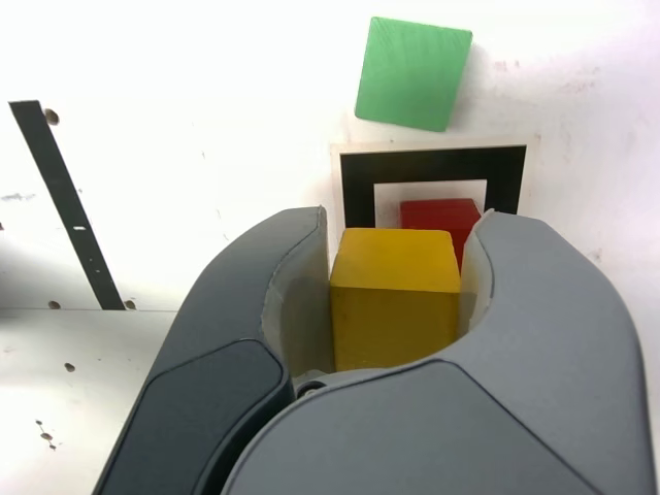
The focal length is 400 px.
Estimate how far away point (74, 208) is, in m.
0.262
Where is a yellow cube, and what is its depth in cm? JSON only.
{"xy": [393, 317], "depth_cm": 12.2}
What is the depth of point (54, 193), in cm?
25.8
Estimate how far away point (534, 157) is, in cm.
21.0
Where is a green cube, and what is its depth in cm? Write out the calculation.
Pixel: (414, 66)
Edges: (363, 65), (459, 82)
Apparent span = sqrt((459 - 363)**2 + (82 - 65)**2) = 97 px
Physical span ~ 4.0 cm
Distance from the camera = focal length * physical span / apparent span = 400 * 4.0 / 97 = 16.5 cm
